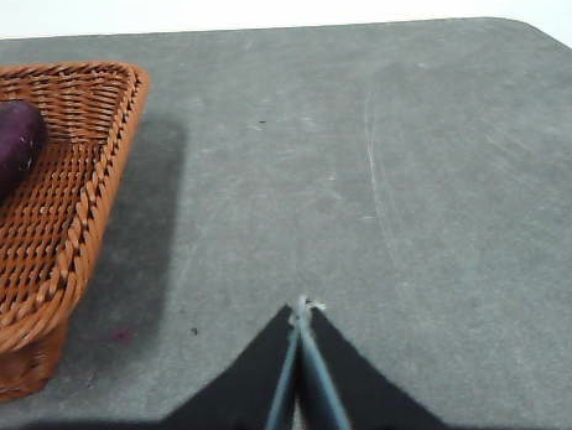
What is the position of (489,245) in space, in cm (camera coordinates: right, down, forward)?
(12.6, 1.9, 34.3)

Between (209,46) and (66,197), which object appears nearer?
(66,197)

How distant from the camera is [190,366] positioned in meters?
0.273

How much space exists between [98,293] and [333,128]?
251 mm

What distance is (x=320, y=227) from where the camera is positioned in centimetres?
36.3

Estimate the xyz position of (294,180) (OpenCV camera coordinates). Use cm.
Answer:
(0.6, -2.6, 41.0)

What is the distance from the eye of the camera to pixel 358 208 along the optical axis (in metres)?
0.379

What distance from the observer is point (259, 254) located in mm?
341

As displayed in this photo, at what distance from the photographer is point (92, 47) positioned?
0.660 m

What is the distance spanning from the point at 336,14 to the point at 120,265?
0.504 metres

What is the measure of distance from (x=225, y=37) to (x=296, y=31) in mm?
90

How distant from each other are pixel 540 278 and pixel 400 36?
45.4cm

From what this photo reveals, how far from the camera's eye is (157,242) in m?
0.351

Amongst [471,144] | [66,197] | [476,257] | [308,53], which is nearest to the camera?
[476,257]

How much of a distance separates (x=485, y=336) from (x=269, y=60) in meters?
0.432

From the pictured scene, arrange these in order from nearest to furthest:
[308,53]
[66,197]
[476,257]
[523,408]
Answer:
[523,408] < [476,257] < [66,197] < [308,53]

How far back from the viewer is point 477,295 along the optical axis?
30.8 centimetres

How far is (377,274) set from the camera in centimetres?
32.4

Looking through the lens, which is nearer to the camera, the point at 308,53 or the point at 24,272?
the point at 24,272

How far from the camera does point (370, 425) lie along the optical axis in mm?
78

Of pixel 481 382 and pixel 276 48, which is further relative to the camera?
pixel 276 48

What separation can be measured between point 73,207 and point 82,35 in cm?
41.1

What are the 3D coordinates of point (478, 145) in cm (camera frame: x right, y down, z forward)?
(15.7, -5.6, 44.9)
